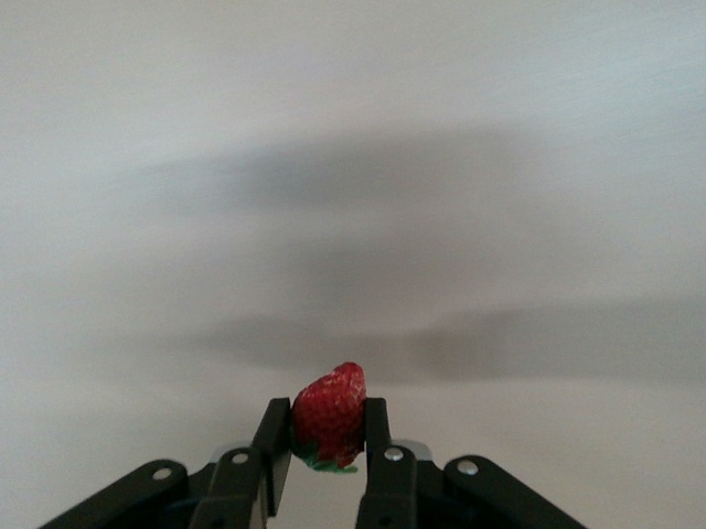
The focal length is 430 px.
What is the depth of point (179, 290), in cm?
24.5
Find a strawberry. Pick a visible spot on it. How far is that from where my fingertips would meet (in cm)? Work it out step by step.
Where the fingertips would meet: pixel (327, 421), depth ≈ 16.4 cm
Strawberry: pixel (327, 408), depth ≈ 14.1 cm
Forward = object depth − fingertip depth = 14.1 − 16.4 = -2.3 cm
Right of the fingertips ≈ 0.1 cm
Down from the fingertips ≈ -1.3 cm
Total distance = √(forward² + right² + down²) = √((-2.3)² + 0.1² + (-1.3)²) = 2.6 cm
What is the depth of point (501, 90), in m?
0.173
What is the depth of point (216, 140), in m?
0.211
